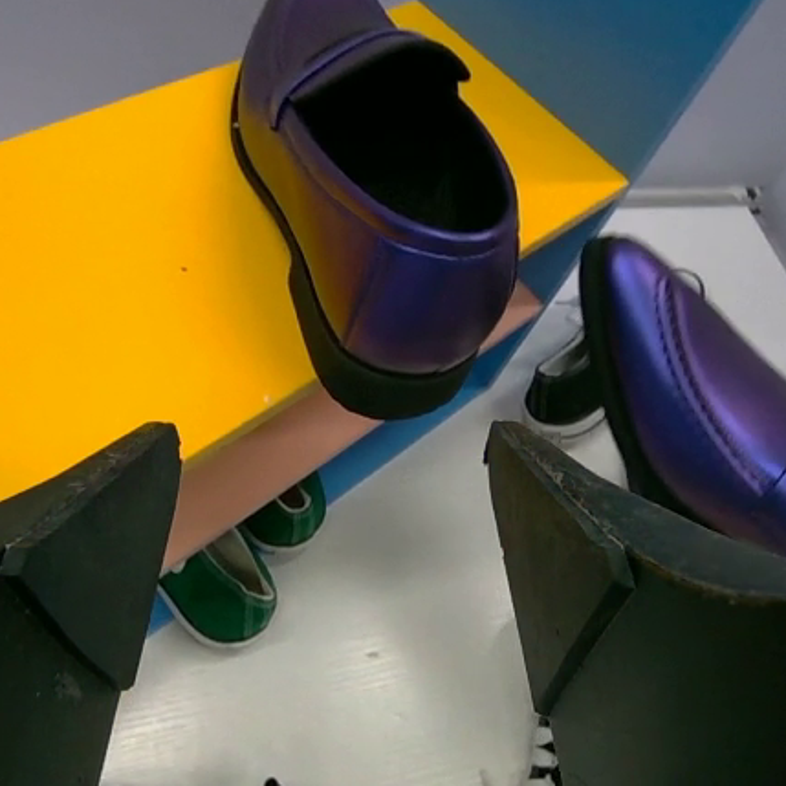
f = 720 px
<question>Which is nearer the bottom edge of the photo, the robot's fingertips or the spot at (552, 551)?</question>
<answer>The spot at (552, 551).</answer>
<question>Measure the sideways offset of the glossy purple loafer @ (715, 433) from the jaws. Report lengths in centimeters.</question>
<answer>16.7 right</answer>
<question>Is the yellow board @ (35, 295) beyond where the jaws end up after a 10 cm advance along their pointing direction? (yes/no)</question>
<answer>Yes.</answer>
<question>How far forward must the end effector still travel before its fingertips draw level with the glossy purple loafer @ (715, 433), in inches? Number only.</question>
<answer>3.7</answer>
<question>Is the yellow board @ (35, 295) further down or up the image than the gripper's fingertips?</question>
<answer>Up.</answer>
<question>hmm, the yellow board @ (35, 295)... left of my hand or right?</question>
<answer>left</answer>
